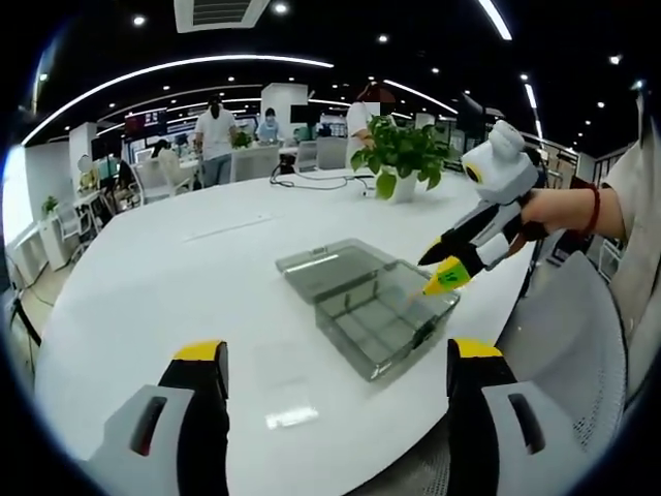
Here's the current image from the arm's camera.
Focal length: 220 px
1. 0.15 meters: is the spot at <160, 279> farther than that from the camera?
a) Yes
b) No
a
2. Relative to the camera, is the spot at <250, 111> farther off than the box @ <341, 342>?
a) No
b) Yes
b
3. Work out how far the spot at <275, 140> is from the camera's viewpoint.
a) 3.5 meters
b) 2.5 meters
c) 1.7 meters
a
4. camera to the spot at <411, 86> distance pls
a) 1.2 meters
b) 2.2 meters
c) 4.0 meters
c
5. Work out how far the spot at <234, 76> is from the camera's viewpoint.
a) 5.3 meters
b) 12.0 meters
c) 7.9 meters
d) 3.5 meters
d
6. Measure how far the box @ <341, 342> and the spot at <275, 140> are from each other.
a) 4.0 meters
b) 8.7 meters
a
